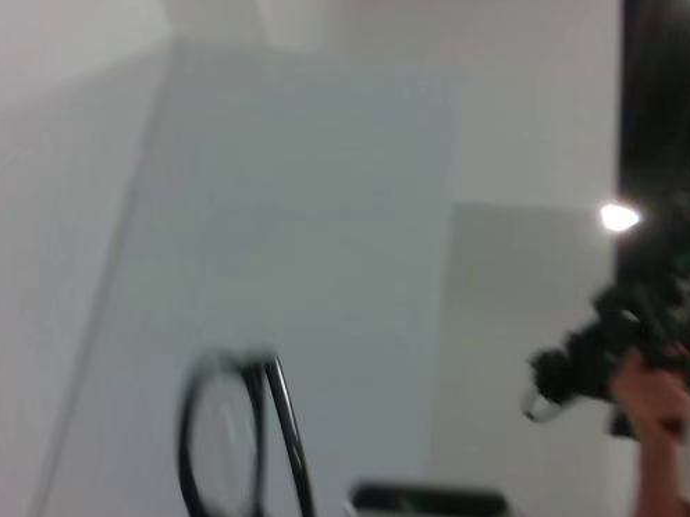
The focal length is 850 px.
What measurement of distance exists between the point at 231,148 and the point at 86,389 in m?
0.345

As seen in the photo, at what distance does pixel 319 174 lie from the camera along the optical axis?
1.018m

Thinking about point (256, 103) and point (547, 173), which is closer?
point (256, 103)

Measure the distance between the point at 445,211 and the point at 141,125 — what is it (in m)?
0.385

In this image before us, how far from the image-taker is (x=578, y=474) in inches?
65.16

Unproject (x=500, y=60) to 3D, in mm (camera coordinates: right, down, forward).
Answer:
(404, -518, 2280)

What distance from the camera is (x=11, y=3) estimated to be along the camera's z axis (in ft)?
2.431

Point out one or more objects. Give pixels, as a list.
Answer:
- person (683, 481)
- glasses (244, 469)

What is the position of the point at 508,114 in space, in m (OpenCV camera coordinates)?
(0.407, -0.360, 2.174)

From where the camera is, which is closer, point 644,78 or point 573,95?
point 573,95

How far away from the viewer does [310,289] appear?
940 millimetres

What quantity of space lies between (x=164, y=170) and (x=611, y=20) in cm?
166.3

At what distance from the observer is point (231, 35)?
148.2 centimetres

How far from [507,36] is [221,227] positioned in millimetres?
1561

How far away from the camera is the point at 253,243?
971 millimetres

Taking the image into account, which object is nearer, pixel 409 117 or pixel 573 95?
pixel 409 117

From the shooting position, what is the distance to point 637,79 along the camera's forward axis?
390.9cm

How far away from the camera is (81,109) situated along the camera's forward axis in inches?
34.60
